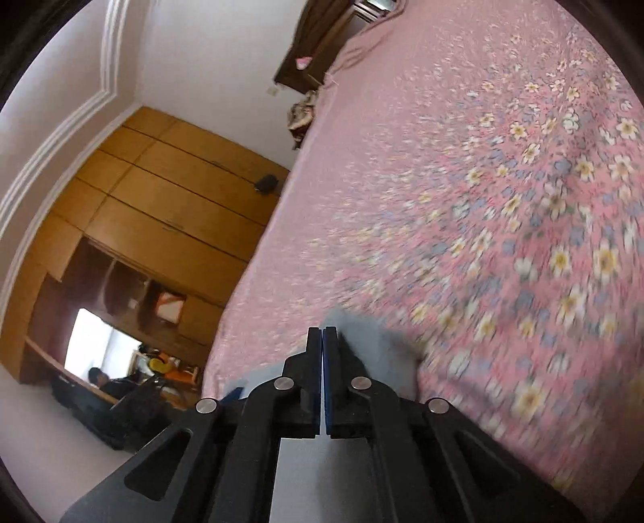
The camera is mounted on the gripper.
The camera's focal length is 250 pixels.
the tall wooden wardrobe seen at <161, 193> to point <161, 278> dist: 0.75 m.
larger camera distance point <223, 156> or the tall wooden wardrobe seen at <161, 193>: Point <223, 156>.
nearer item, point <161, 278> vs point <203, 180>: Point <161, 278>.
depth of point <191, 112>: 1.94 m.
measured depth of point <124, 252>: 1.46 m.
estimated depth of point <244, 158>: 2.22 m.
